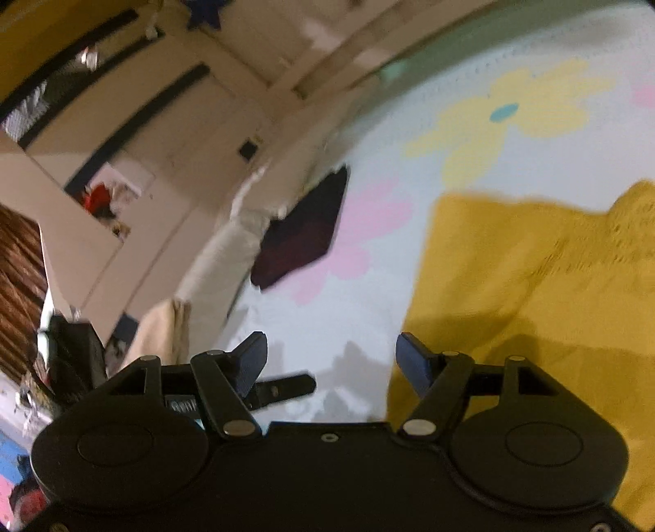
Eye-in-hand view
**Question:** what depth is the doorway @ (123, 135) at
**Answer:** 710mm

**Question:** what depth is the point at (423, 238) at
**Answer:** 307mm

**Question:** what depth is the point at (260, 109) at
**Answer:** 991mm

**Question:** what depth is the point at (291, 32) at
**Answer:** 795mm

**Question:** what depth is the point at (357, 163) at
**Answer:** 565mm

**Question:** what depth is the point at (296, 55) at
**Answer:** 873mm

